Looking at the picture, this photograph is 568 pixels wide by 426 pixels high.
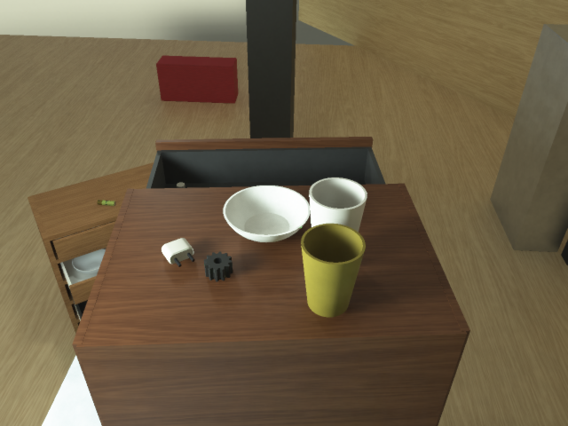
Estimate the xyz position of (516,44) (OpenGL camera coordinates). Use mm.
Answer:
(1639, 1183, -3565)

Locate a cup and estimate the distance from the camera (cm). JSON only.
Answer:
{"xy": [327, 276], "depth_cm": 55.4}

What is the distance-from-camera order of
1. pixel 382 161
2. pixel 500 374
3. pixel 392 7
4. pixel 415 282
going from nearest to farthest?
1. pixel 415 282
2. pixel 500 374
3. pixel 382 161
4. pixel 392 7

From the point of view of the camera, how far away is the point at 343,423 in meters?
0.685

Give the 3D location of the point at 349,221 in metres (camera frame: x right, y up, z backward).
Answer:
(0.078, -0.010, -0.607)

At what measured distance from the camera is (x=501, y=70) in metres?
3.730

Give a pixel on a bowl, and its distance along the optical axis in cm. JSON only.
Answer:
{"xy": [266, 213], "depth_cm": 76.5}

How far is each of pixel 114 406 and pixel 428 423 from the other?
0.418 meters

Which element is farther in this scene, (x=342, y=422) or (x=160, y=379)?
(x=342, y=422)

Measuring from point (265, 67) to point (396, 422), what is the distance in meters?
1.933

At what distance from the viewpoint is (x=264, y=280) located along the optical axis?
654 millimetres

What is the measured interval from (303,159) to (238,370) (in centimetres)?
50.4

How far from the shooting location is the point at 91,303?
61.8cm

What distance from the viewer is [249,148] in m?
0.992

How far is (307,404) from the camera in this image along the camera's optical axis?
654 mm

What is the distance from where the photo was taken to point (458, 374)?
76.43 inches

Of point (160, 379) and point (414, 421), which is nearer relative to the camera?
point (160, 379)

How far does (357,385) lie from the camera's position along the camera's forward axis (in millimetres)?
635

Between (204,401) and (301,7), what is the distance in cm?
561.4
